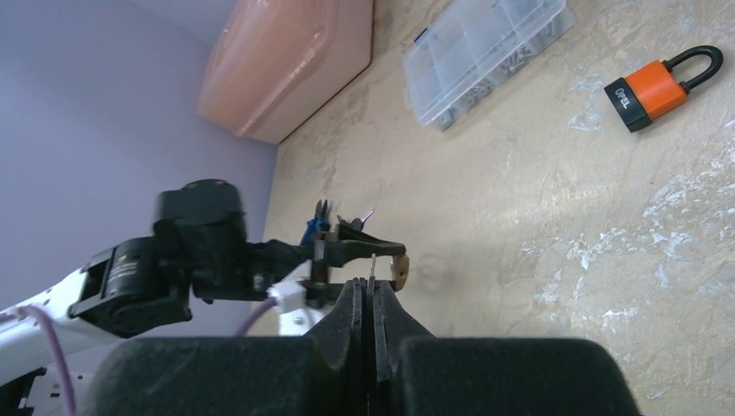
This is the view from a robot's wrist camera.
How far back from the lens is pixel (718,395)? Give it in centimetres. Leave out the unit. 23.7
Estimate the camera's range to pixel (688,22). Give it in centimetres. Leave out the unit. 30.2
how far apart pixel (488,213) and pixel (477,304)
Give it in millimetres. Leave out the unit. 98
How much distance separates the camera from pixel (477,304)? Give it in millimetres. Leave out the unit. 394
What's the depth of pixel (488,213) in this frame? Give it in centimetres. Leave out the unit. 41.1
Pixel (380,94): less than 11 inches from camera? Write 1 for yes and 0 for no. 0
